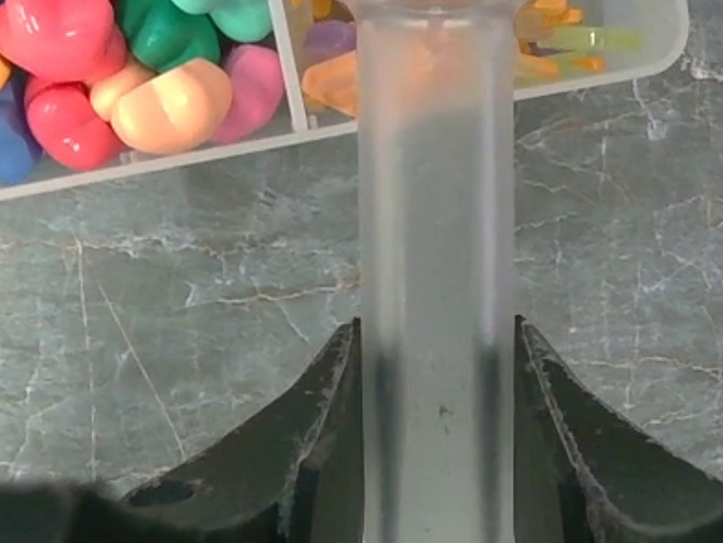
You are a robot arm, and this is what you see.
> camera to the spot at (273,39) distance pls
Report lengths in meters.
~0.170 meters.
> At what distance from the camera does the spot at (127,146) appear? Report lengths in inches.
~6.8 inches.
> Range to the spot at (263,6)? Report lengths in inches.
~6.3 inches.
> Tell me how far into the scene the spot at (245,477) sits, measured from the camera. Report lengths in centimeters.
~8.1 centimeters.
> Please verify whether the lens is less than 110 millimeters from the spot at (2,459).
No.
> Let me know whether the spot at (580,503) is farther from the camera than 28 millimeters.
Yes.
